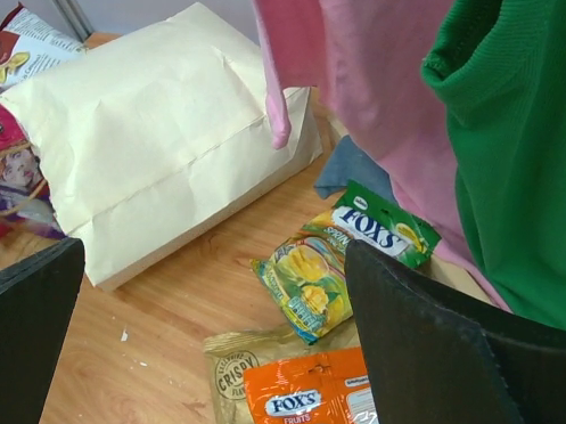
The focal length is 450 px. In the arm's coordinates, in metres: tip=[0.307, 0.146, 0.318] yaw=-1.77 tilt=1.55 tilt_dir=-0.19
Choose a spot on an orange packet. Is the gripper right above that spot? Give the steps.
Orange packet: at (311, 402)
Spot straight below the gripper: (306, 417)
Offset right in the image ≈ 0.005 m
Offset up in the image ≈ 0.011 m
Image right, in the arm's axes = (cos(yaw), sin(yaw)) = (cos(-1.77), sin(-1.77)) = (-0.198, -0.980)
Image up, in the arm's axes = (-sin(yaw), cos(yaw)) = (0.980, -0.198)
Move = offset right × image right + offset up × image up = 0.005 × (-0.198, -0.980) + 0.011 × (0.980, -0.198) = (0.010, -0.007) m
Target = tip + move = (0.307, 0.146) + (0.010, -0.007) = (0.317, 0.139) m
Length of the move = √(0.010² + (-0.007)²) = 0.012 m
Lined up (within 0.02 m)? 0.012 < 0.02, so yes
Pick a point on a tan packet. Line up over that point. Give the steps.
Tan packet: at (236, 351)
Spot straight below the gripper: (306, 417)
Offset right in the image ≈ -0.062 m
Offset up in the image ≈ 0.067 m
Image right, in the arm's axes = (cos(yaw), sin(yaw)) = (cos(-1.77), sin(-1.77)) = (-0.198, -0.980)
Image up, in the arm's axes = (-sin(yaw), cos(yaw)) = (0.980, -0.198)
Move = offset right × image right + offset up × image up = -0.062 × (-0.198, -0.980) + 0.067 × (0.980, -0.198) = (0.078, 0.047) m
Target = tip + move = (0.307, 0.146) + (0.078, 0.047) = (0.385, 0.193) m
Length of the move = √(0.078² + 0.047²) = 0.091 m
Lined up to begin with (within 0.02 m)? 0.091 ≥ 0.02, so no
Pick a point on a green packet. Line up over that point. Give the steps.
Green packet: at (304, 277)
Spot straight below the gripper: (306, 417)
Offset right in the image ≈ 0.009 m
Offset up in the image ≈ 0.120 m
Image right, in the arm's axes = (cos(yaw), sin(yaw)) = (cos(-1.77), sin(-1.77)) = (-0.198, -0.980)
Image up, in the arm's axes = (-sin(yaw), cos(yaw)) = (0.980, -0.198)
Move = offset right × image right + offset up × image up = 0.009 × (-0.198, -0.980) + 0.120 × (0.980, -0.198) = (0.116, -0.033) m
Target = tip + move = (0.307, 0.146) + (0.116, -0.033) = (0.423, 0.113) m
Length of the move = √(0.116² + (-0.033)²) = 0.121 m
Lined up to begin with (within 0.02 m)? 0.121 ≥ 0.02, so no
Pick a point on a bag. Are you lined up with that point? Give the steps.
Bag: at (157, 114)
Spot straight below the gripper: (306, 417)
Offset right in the image ≈ -0.119 m
Offset up in the image ≈ 0.287 m
Image right, in the arm's axes = (cos(yaw), sin(yaw)) = (cos(-1.77), sin(-1.77)) = (-0.198, -0.980)
Image up, in the arm's axes = (-sin(yaw), cos(yaw)) = (0.980, -0.198)
Move = offset right × image right + offset up × image up = -0.119 × (-0.198, -0.980) + 0.287 × (0.980, -0.198) = (0.305, 0.060) m
Target = tip + move = (0.307, 0.146) + (0.305, 0.060) = (0.612, 0.206) m
Length of the move = √(0.305² + 0.060²) = 0.311 m
Lined up (within 0.02 m)? 0.311 ≥ 0.02, so no
